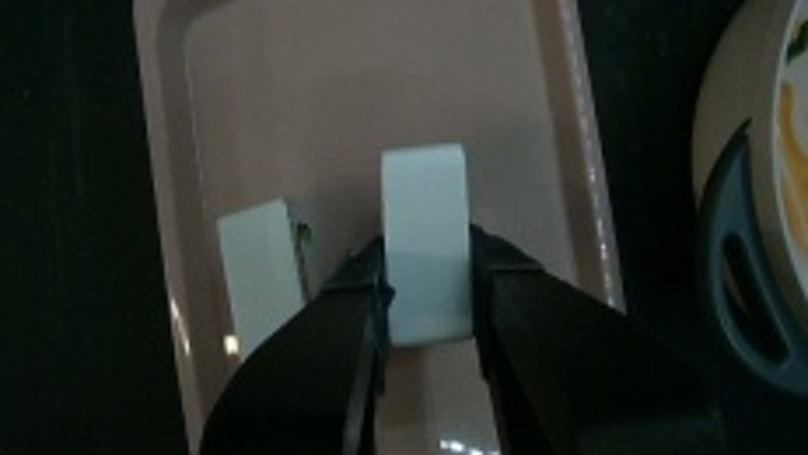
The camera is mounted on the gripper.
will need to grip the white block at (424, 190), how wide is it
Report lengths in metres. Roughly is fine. 0.02 m
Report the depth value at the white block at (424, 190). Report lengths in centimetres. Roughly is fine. 13 cm
